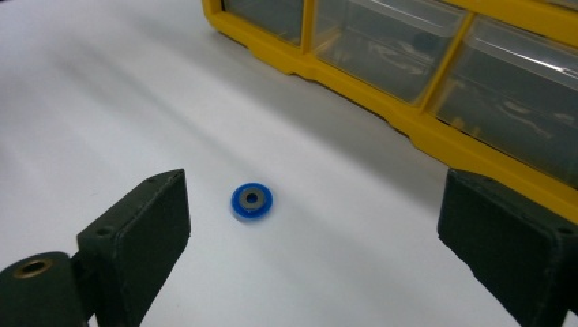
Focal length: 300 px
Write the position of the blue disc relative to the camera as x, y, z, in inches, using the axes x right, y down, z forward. (-1.0, 1.0, 8.2)
